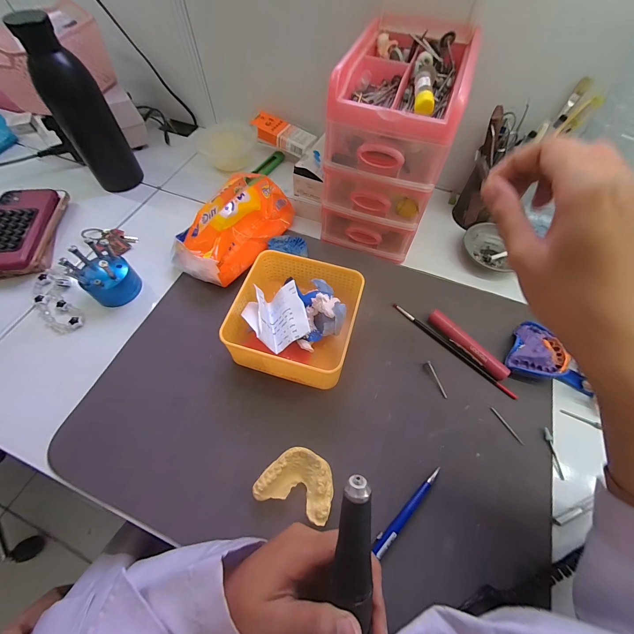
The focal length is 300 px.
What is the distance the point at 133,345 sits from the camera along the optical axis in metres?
0.361

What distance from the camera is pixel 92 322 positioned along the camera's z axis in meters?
0.383

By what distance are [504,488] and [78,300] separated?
54.9 centimetres

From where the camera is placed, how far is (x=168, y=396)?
33.9cm

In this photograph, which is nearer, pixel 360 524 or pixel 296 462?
pixel 360 524

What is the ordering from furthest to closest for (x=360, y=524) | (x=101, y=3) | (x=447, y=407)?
(x=101, y=3)
(x=447, y=407)
(x=360, y=524)

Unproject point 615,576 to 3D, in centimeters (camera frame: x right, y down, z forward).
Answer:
(18.1, 15.7, 17.9)

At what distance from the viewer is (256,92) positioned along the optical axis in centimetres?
56.5

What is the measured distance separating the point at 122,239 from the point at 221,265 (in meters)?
0.189

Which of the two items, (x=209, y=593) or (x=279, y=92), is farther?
(x=279, y=92)

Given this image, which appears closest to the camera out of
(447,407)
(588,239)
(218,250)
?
(588,239)

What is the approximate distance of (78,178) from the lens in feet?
1.852

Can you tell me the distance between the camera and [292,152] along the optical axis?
50.5 cm

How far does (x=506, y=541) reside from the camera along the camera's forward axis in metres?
0.269

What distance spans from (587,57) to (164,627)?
657 millimetres

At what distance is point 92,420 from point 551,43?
0.653 metres

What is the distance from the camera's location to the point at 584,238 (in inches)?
5.95

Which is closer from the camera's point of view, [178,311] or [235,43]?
[178,311]

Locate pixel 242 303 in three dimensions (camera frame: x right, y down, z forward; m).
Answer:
(-0.086, -0.015, 0.340)

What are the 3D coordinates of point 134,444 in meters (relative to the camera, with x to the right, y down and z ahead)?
(-0.195, 0.136, 0.315)

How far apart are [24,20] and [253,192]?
300 mm

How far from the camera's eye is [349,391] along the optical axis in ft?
1.100

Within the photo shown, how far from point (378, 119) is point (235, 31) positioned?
39.9cm
